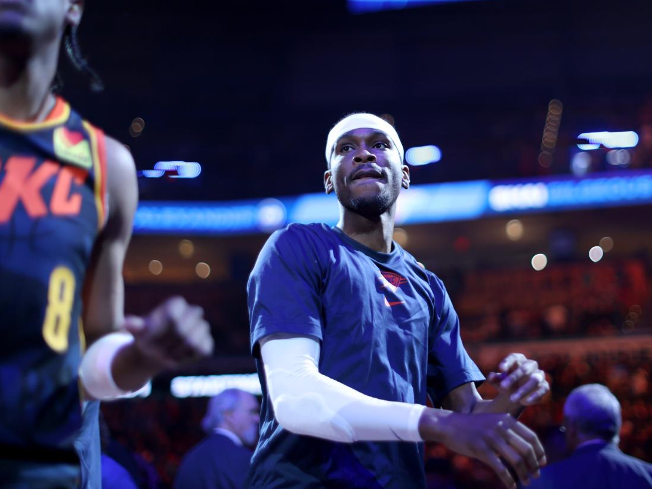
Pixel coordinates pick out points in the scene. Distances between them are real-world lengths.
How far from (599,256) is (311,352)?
20.2m

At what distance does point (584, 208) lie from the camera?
18.6m

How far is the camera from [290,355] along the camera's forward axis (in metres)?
2.20

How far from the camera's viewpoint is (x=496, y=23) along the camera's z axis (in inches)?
924

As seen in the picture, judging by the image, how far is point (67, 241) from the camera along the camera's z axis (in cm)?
148

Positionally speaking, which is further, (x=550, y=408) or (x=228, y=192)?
(x=228, y=192)

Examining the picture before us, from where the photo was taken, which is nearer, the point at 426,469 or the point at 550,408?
the point at 426,469

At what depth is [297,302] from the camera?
229 centimetres

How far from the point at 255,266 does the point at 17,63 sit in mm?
1181

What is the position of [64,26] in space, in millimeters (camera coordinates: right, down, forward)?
(-605, -505, 1713)

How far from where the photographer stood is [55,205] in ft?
4.86

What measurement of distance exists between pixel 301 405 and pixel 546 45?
912 inches

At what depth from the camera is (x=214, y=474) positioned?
4.58 metres

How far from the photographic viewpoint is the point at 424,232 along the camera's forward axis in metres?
21.0

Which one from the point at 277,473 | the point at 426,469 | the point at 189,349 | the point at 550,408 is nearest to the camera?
the point at 189,349

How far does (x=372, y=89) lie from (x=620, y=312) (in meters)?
10.7

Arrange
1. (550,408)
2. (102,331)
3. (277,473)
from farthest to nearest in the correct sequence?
(550,408), (277,473), (102,331)

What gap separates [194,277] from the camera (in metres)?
24.5

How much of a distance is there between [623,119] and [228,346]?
12.3 meters

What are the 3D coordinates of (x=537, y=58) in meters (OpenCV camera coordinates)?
(6.69, -5.87, 23.06)

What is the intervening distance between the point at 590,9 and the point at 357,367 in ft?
77.1

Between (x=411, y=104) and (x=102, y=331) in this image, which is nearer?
(x=102, y=331)

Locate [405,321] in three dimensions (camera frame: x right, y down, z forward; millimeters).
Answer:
(274, 262, 2507)
